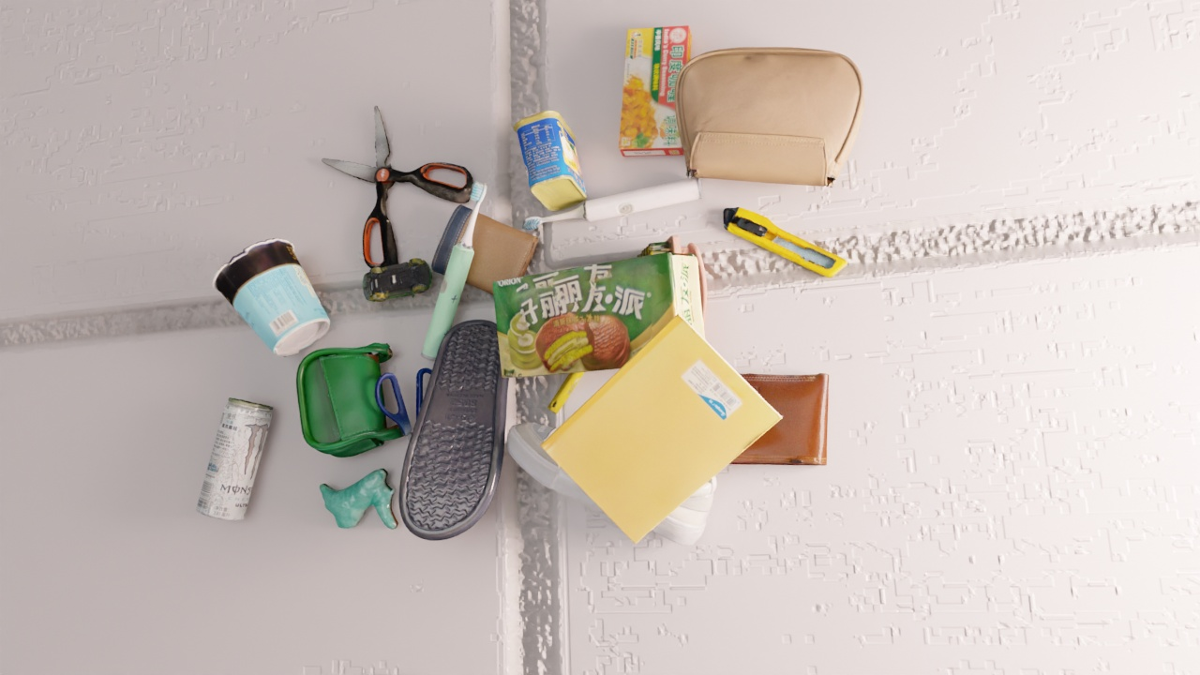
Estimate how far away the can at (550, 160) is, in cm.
101.4
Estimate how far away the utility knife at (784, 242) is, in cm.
97.0
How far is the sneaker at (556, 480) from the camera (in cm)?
93.7
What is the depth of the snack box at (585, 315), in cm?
94.0
